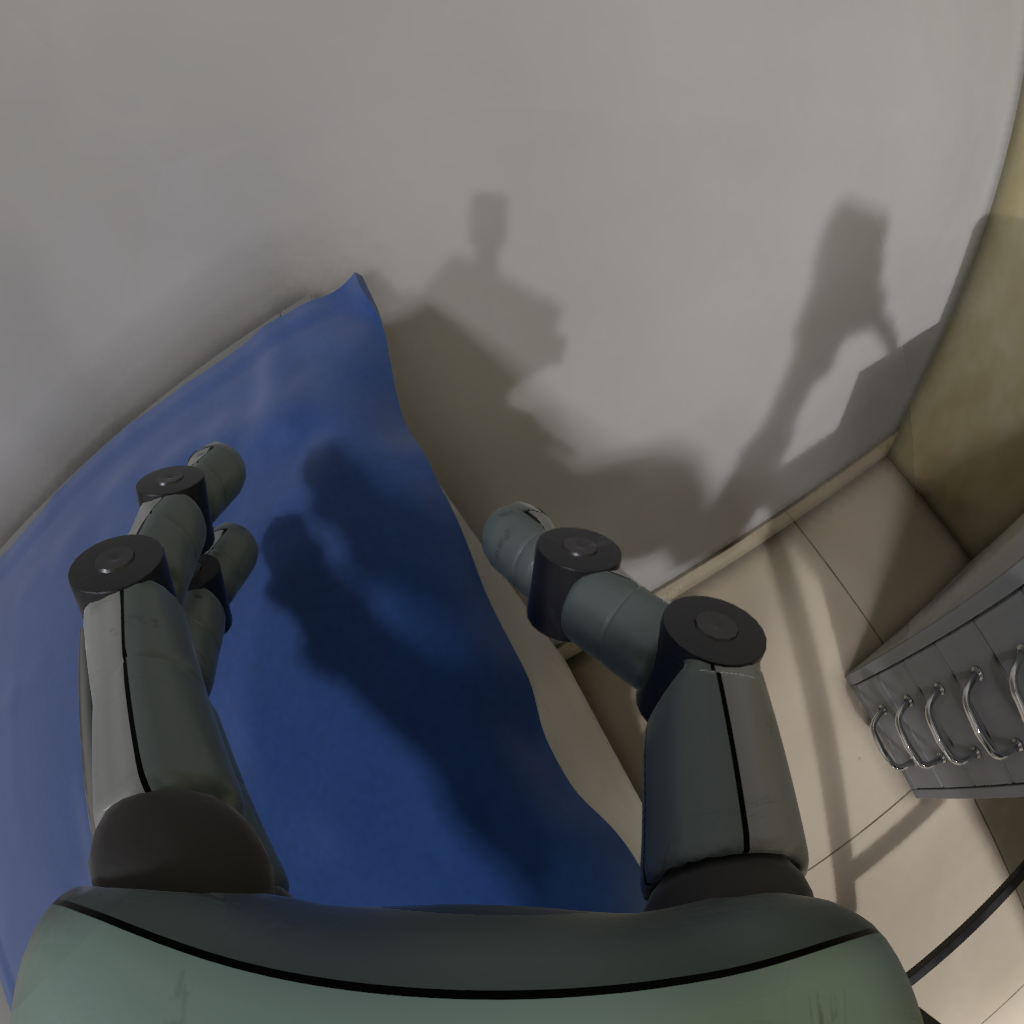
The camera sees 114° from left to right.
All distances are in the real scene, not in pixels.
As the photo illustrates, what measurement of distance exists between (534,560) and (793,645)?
88.4cm

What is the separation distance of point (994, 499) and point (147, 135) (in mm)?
1155

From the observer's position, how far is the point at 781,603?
84.3cm

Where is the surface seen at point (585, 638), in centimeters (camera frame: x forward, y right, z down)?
(9.6, 1.4, 2.4)

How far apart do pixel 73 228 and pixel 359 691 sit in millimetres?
233

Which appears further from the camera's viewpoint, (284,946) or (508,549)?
(508,549)

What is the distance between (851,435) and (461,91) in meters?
0.816

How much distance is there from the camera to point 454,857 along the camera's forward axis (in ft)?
0.300

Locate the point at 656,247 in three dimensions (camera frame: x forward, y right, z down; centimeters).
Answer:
(29.9, 9.5, -17.5)

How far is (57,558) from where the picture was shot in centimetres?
18.1

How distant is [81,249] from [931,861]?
1.236m

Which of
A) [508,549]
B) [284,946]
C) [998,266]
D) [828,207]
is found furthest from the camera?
[998,266]

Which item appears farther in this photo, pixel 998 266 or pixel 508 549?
pixel 998 266

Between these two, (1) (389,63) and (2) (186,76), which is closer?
(2) (186,76)

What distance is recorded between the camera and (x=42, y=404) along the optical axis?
0.627ft

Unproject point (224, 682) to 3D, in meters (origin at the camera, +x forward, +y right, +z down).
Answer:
(0.126, -0.083, 0.049)

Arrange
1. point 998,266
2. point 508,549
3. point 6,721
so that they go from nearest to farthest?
point 508,549 < point 6,721 < point 998,266

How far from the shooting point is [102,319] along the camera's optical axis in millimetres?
182

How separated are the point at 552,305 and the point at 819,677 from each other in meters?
0.806

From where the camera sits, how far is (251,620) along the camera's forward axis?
13.4 centimetres

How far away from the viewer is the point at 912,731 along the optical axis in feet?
1.868

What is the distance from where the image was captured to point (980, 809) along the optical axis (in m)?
0.534

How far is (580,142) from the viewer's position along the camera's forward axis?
0.223 metres
